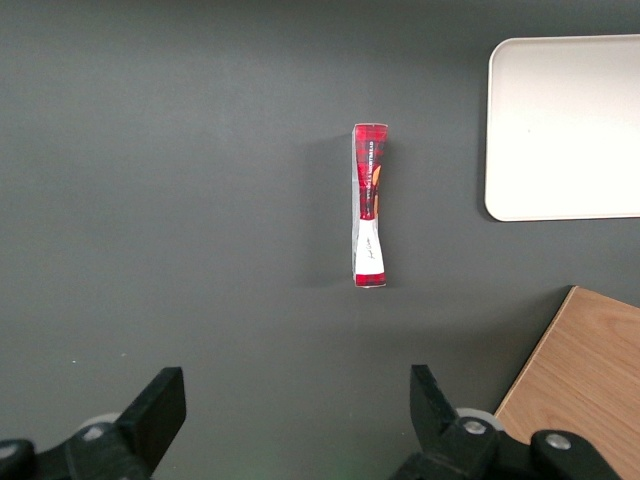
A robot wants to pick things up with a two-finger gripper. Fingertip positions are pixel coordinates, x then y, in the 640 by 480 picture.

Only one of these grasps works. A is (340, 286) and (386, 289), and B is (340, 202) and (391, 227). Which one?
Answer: B

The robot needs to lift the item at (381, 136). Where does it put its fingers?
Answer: [[350, 207], [382, 206]]

